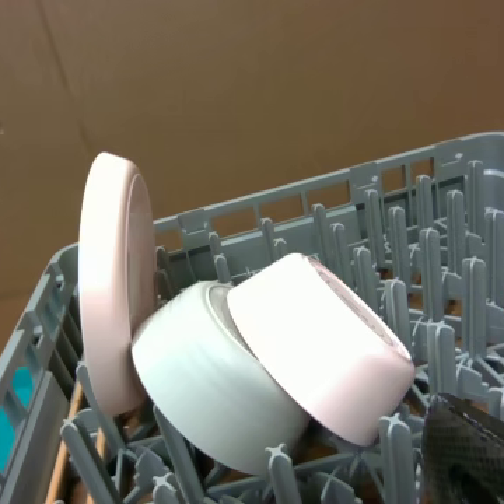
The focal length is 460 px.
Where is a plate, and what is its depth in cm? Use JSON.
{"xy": [111, 280], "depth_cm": 24.0}
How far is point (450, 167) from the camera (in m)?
0.47
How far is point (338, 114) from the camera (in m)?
0.56
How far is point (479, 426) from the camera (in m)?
0.08
